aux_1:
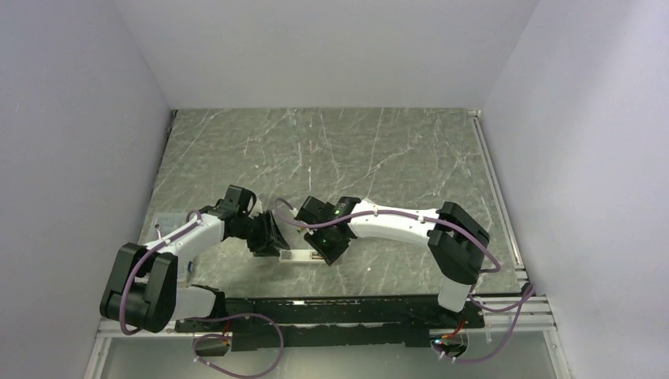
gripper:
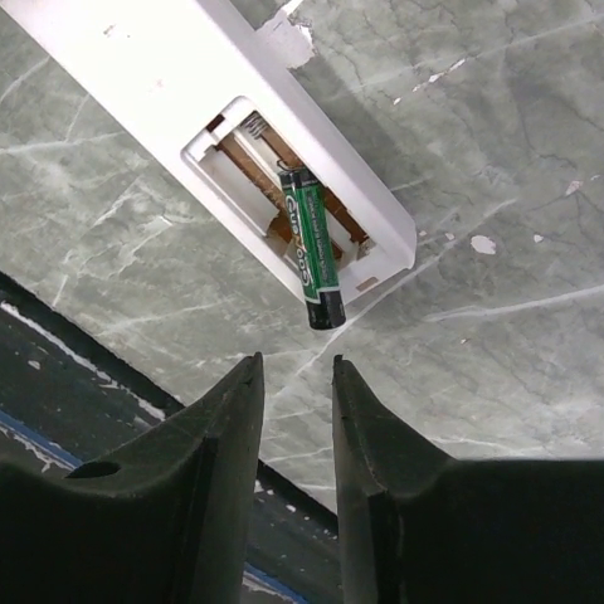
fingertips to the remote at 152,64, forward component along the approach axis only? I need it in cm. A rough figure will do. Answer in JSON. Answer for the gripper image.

{"estimate_cm": 4}

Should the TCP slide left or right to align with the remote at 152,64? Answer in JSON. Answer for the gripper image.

{"estimate": "left"}

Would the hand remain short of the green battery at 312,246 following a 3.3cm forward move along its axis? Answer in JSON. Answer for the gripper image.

{"estimate": false}

